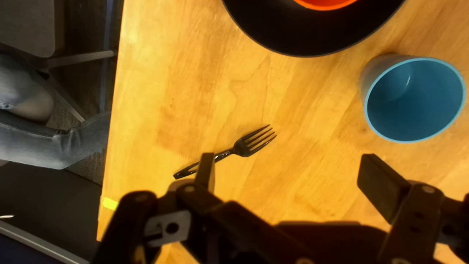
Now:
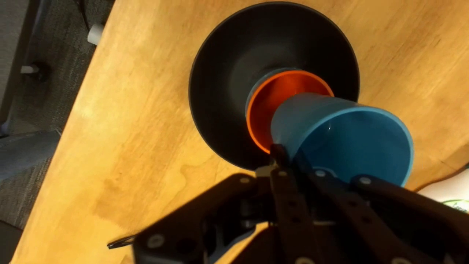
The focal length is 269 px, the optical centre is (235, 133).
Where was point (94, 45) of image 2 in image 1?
hidden
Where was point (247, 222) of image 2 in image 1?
on the gripper
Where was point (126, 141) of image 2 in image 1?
[172, 62]
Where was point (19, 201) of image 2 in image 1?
hidden
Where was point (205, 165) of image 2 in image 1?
[253, 78]
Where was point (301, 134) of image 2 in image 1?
moved
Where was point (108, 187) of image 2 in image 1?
[164, 116]
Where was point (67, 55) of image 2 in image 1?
hidden
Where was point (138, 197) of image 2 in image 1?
[193, 123]
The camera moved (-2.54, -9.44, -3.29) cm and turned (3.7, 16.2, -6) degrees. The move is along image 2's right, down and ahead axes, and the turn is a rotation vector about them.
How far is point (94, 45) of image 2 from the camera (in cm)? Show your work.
In image 1: hidden, so can't triangulate
Depth by eye ≈ 99.7 cm
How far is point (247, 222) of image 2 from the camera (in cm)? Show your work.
In image 1: it moves with the camera, so can't triangulate
Depth by eye ≈ 12.3 cm
